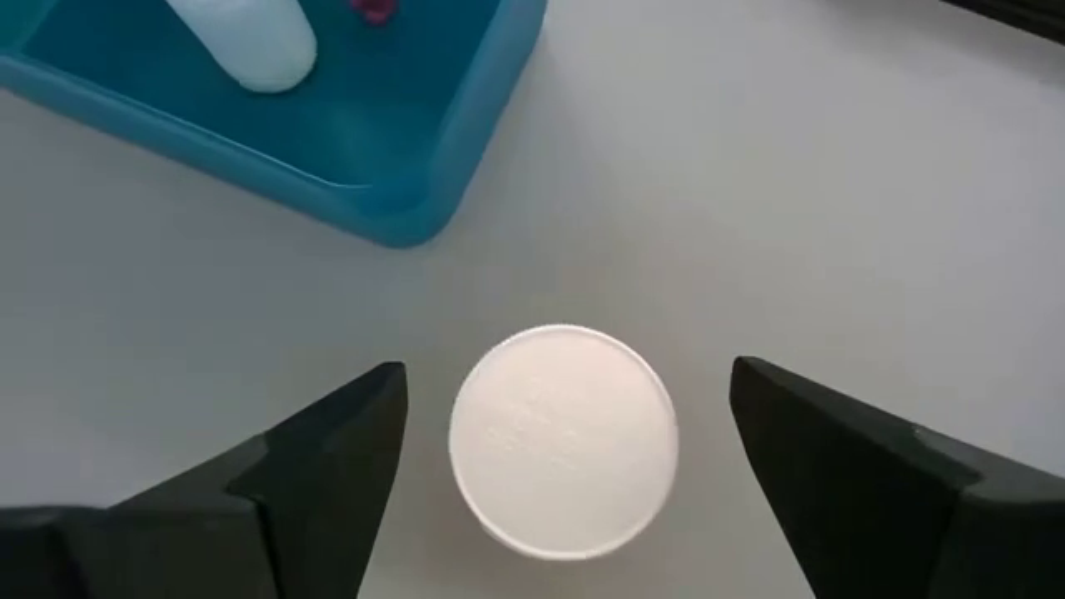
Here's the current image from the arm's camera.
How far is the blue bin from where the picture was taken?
It's roughly 0.190 m from the lens.
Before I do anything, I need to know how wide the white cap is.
The white cap: about 0.045 m.
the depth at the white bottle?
Roughly 0.161 m.
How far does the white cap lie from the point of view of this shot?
0.109 m, roughly.
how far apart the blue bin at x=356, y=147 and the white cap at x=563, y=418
Best guess: 0.131 m.
